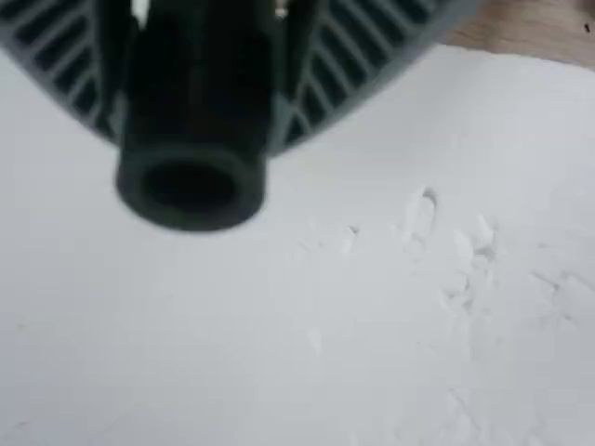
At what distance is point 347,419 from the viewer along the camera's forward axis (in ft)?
0.786

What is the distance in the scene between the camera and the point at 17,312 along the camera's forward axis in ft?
0.697

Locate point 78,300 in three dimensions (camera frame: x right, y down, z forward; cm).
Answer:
(-10.9, 4.3, 21.6)

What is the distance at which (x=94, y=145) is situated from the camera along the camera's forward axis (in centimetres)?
21.3

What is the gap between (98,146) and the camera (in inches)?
8.40

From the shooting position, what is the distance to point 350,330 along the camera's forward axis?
237mm

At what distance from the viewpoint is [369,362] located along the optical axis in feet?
0.786

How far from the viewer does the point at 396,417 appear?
9.60 inches

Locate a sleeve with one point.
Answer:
[191,190]

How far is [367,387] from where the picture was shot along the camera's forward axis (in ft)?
0.788

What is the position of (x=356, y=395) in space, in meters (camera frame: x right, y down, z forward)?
(0.036, 0.101, 0.240)
